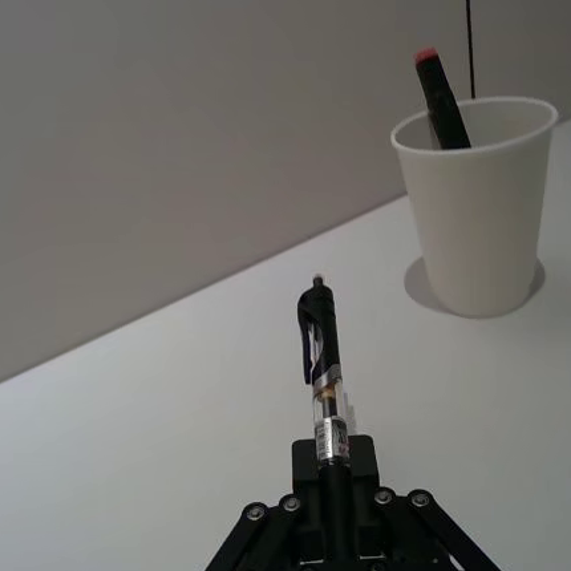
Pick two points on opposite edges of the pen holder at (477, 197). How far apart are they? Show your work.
True size ≈ 12.7 cm
Edge pixels: (468, 101), (520, 303)
Size in pixels = √((520 - 468)² + (303 - 101)²) = 209 px
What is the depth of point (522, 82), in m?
0.516
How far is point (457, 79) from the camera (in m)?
0.474
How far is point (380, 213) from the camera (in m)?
0.469
